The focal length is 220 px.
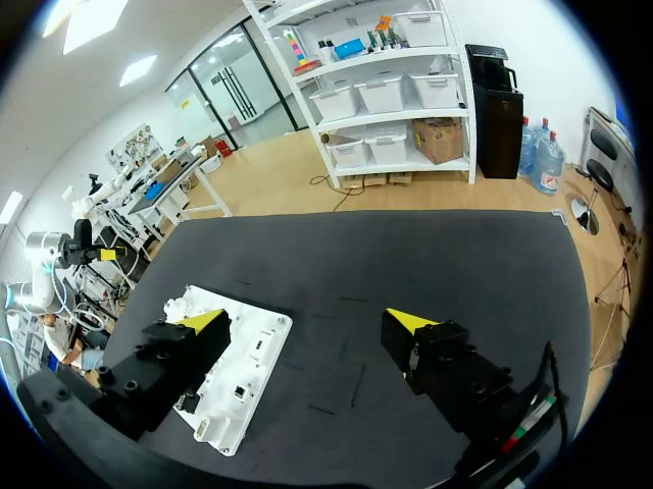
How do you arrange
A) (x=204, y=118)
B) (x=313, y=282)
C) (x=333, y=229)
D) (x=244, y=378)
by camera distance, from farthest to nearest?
(x=204, y=118) > (x=333, y=229) > (x=313, y=282) > (x=244, y=378)

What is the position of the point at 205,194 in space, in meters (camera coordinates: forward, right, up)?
(2.699, -1.528, 0.628)

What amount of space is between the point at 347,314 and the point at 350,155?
1.452 meters

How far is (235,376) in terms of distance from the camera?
0.258 metres

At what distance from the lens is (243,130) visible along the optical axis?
3.330 meters

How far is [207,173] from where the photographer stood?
3.374 m

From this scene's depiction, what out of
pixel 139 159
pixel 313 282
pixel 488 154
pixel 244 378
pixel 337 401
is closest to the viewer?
pixel 337 401

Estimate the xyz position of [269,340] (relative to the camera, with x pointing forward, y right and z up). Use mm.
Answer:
(263, -61, -137)

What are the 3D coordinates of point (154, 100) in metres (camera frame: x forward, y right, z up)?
(2.534, -2.994, 2.592)

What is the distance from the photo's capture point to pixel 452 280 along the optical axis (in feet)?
0.794

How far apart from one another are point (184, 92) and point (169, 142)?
3.284 ft

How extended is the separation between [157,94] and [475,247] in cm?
482.0

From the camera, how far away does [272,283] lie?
36.5cm

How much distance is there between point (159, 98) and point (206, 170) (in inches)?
76.54

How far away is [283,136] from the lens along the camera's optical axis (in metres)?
3.243

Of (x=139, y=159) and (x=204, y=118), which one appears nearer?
(x=139, y=159)

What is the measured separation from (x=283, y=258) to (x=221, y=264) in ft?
0.548

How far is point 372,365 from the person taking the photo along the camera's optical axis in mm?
218

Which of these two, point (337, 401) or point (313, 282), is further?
point (313, 282)

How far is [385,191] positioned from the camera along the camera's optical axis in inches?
58.81

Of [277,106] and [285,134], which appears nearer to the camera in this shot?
[277,106]

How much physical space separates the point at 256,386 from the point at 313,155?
234.8cm

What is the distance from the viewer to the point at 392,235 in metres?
0.334
